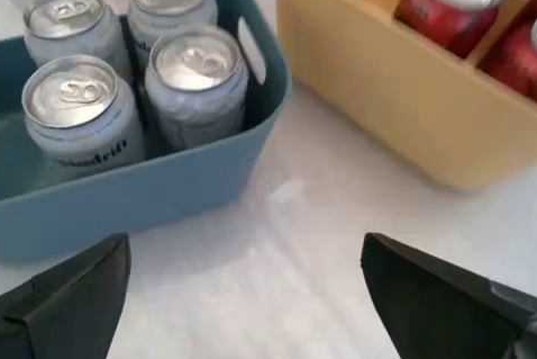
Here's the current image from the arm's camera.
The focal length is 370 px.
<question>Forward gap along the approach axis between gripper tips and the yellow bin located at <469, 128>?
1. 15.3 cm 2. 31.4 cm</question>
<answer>1.</answer>
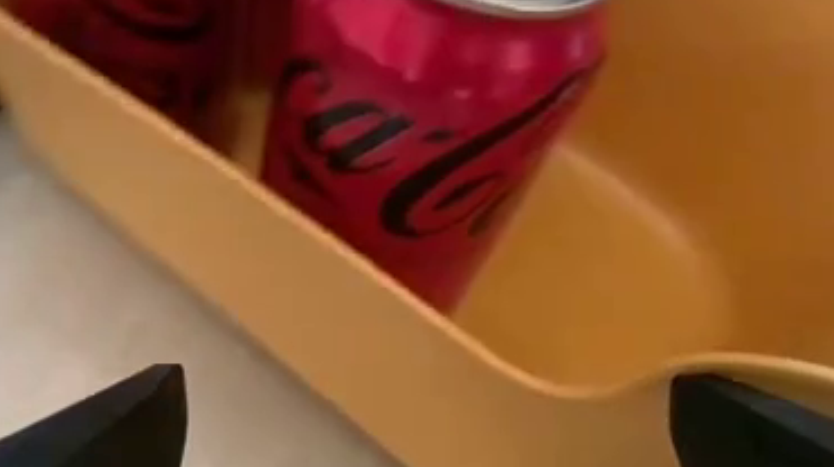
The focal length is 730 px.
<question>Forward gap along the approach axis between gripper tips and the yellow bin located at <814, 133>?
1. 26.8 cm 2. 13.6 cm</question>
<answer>2.</answer>
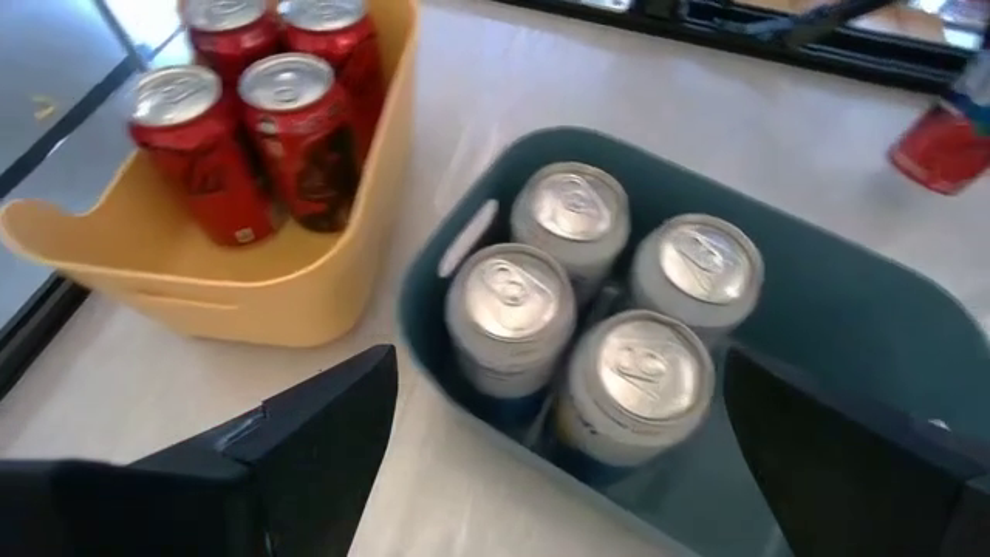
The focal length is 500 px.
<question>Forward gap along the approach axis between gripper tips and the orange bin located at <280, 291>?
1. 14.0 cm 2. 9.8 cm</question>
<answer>1.</answer>
